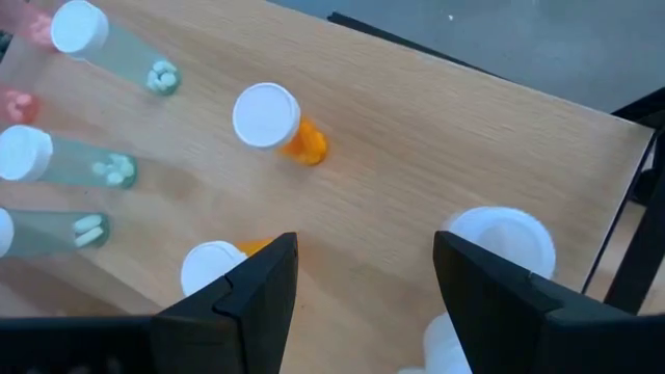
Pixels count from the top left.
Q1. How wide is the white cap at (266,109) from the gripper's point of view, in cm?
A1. about 2.7 cm

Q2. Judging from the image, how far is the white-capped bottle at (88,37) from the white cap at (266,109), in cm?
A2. about 9.9 cm

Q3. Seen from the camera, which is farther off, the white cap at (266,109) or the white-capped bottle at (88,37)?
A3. the white-capped bottle

